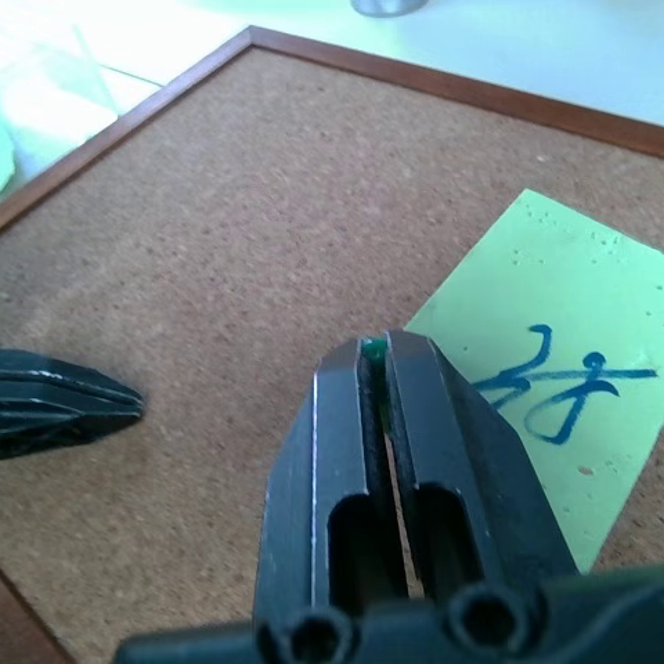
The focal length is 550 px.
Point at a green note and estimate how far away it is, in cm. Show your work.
Pixel: (577, 328)
Edge pixels: (426, 303), (662, 425)
Size in the image = √((662 - 426)² + (425 - 303)²) = 266 px
Actual size ≈ 8.1 cm
Depth = focal length · actual size / size in the image = 550 · 8.1 / 266 = 16.7 cm
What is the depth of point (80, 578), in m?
0.154
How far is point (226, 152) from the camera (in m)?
0.262
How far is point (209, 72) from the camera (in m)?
0.306
